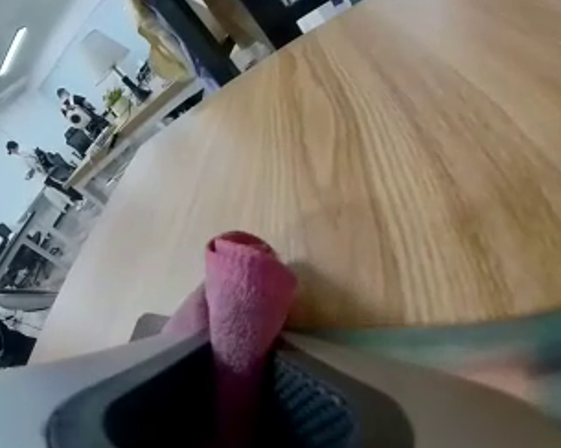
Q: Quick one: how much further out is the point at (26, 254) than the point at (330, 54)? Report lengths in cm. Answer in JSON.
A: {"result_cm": 260.4}
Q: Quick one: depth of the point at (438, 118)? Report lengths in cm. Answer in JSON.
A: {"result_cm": 14.0}
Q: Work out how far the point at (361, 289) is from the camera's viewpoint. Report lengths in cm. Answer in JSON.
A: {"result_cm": 11.4}
